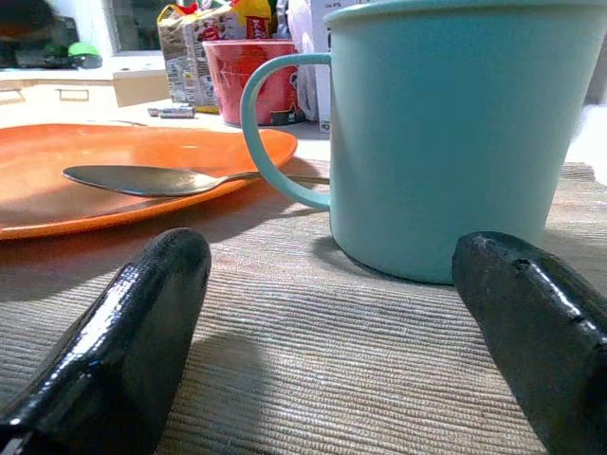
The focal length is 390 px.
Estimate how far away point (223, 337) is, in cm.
10.1
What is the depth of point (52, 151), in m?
0.273
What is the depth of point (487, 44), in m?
0.089
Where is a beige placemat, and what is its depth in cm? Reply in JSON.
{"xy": [321, 354], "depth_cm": 9.4}
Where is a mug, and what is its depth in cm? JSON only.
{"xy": [458, 97], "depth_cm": 9.6}
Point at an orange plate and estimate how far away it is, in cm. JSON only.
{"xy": [41, 203], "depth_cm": 18.8}
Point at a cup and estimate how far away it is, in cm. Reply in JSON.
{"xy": [234, 61], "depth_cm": 37.7}
